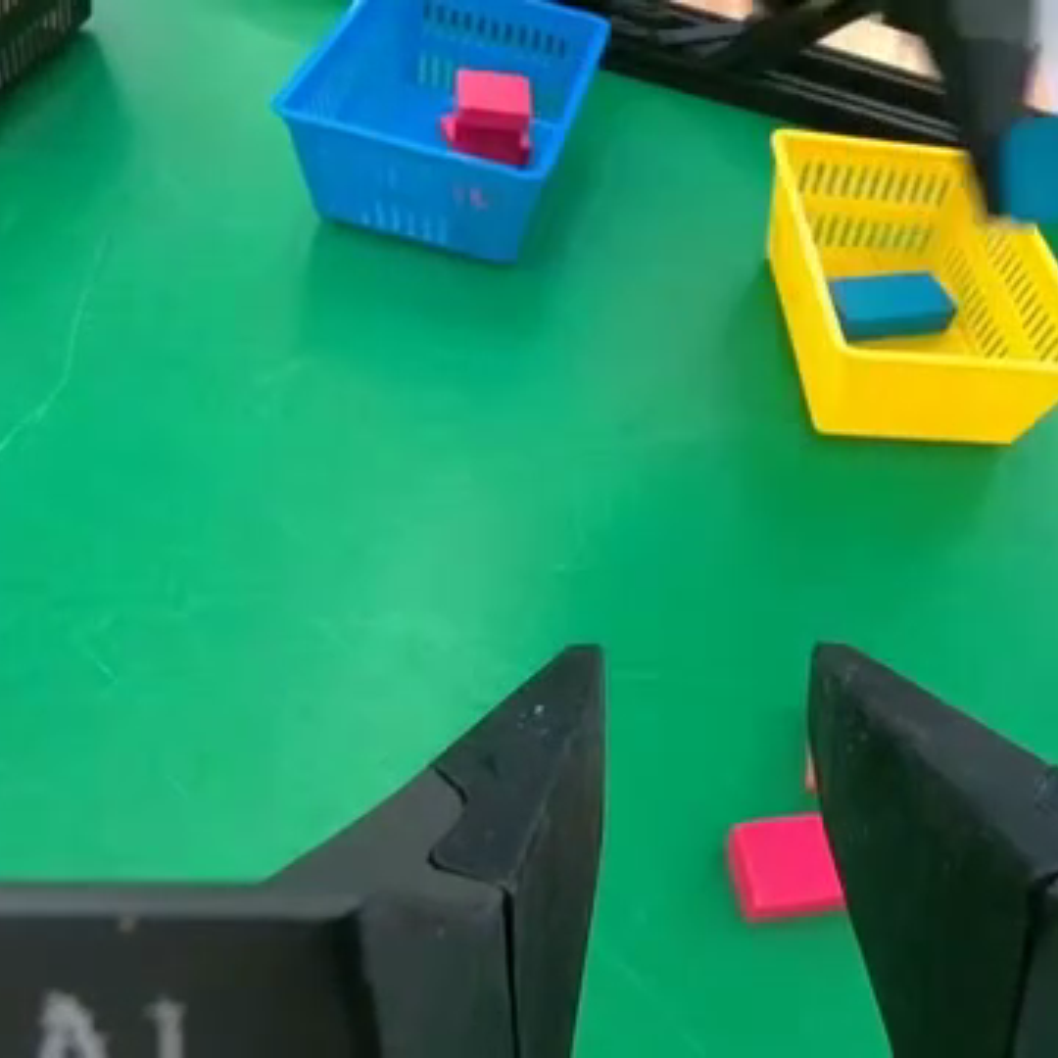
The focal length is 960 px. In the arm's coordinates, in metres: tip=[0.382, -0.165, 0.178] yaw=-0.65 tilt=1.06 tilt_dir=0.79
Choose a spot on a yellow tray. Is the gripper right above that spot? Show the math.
Yellow tray: pixel (936, 295)
Spot straight below the gripper: (504, 1052)
Offset right in the picture ≈ 0.175 m
Offset up in the picture ≈ 0.324 m
Picture right, in the arm's axes = (cos(yaw), sin(yaw)) = (cos(-0.65), sin(-0.65)) = (0.796, -0.605)
Picture up, in the arm's axes = (-sin(yaw), cos(yaw)) = (0.605, 0.796)
Move = offset right × picture right + offset up × picture up = 0.175 × (0.796, -0.605) + 0.324 × (0.605, 0.796) = (0.335, 0.152) m
Goal = tip + move = (0.382, -0.165) + (0.335, 0.152) = (0.717, -0.013) m
Length of the move = √(0.335² + 0.152²) = 0.368 m
Lined up (within 0.02 m)? 0.368 ≥ 0.02, so no
